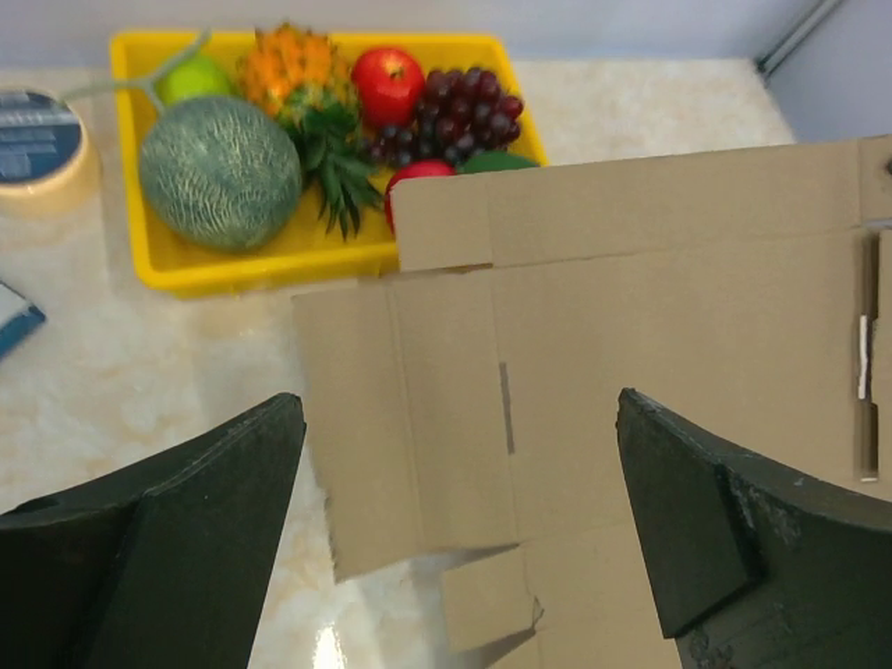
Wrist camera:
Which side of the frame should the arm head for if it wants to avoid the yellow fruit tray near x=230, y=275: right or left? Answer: Right.
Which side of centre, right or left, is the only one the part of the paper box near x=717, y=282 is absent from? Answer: Left.
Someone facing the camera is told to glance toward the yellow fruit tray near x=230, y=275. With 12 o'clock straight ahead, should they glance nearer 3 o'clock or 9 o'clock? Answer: 3 o'clock.
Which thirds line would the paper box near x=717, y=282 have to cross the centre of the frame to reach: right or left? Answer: Left.
